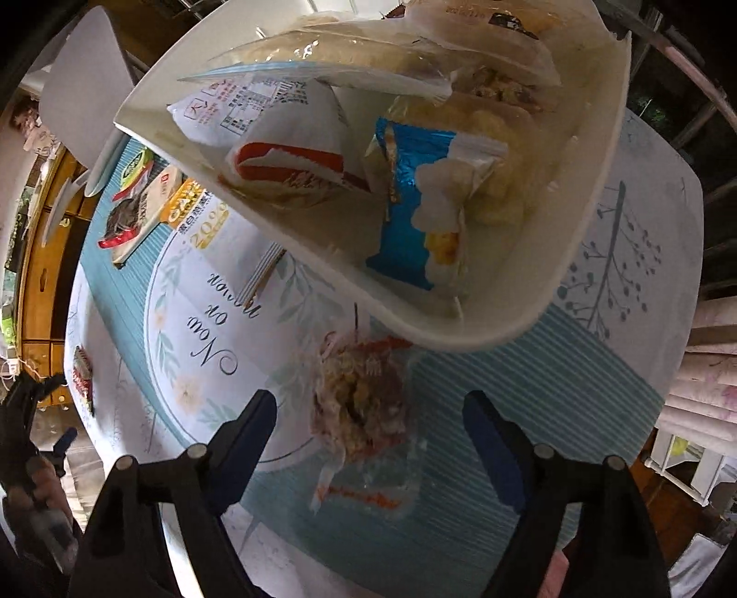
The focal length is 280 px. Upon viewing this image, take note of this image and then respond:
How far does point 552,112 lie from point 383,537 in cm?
28.8

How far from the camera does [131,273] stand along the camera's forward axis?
0.21 meters

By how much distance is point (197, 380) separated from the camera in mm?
176

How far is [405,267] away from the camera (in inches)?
4.73

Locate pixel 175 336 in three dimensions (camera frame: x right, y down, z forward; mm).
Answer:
(-152, 15, 183)

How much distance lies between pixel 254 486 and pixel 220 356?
96 mm

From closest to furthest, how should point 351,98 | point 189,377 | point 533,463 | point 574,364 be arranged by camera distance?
1. point 533,463
2. point 574,364
3. point 351,98
4. point 189,377

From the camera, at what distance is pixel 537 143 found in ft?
0.35

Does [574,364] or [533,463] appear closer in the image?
[533,463]

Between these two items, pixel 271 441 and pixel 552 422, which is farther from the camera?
pixel 271 441

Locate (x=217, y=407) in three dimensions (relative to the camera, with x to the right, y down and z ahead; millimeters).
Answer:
(-107, 63, 170)

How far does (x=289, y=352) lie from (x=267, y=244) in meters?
0.06

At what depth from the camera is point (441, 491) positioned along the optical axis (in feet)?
0.44

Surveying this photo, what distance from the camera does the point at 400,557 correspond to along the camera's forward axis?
13.6 centimetres

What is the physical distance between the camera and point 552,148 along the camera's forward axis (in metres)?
0.11

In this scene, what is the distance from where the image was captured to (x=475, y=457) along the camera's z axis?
0.431 feet

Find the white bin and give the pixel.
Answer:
(593,184)

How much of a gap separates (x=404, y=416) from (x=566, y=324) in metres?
0.10
